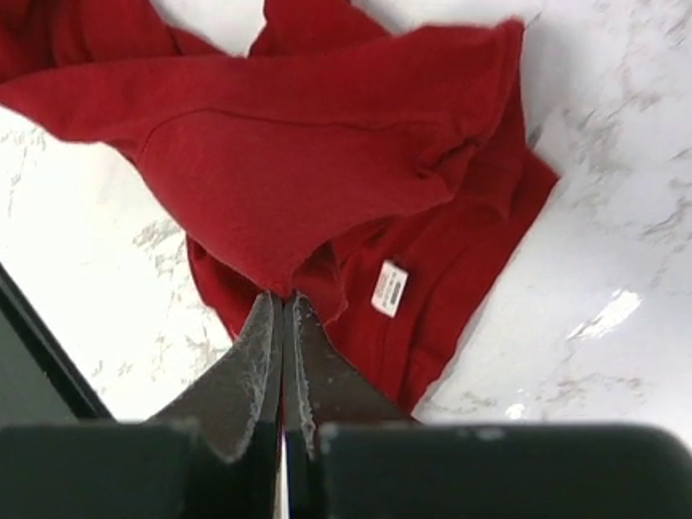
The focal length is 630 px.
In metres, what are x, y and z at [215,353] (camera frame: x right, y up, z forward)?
(-0.090, -0.064, 0.428)

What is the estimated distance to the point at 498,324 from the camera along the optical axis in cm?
32.9

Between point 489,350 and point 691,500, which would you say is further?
point 489,350

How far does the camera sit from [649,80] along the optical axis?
28.1cm

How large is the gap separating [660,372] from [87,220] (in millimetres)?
400

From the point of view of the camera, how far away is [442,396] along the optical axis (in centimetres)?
35.0

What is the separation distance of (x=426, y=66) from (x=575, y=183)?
3.52 inches

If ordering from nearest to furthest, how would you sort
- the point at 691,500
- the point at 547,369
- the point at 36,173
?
the point at 691,500 → the point at 547,369 → the point at 36,173

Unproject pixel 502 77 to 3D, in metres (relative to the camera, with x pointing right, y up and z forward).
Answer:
(0.072, 0.084, 0.291)

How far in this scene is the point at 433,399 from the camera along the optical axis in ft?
1.16

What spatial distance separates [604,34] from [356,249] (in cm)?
15.7

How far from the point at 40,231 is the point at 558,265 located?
41.4 centimetres

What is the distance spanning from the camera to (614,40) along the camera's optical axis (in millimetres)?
286

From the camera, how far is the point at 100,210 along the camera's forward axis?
0.47m

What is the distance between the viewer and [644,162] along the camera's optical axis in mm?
287

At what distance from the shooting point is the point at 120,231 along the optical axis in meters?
0.46

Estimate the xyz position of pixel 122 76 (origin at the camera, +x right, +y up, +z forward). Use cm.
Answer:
(-14.2, 11.6, 38.1)

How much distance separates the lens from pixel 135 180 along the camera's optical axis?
44.7cm

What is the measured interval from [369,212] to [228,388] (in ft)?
0.70

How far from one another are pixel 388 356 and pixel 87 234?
0.28 meters

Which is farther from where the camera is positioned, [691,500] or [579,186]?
[579,186]

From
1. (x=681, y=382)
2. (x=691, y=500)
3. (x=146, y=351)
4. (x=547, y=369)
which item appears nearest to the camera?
(x=691, y=500)

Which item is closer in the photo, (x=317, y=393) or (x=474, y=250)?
(x=317, y=393)
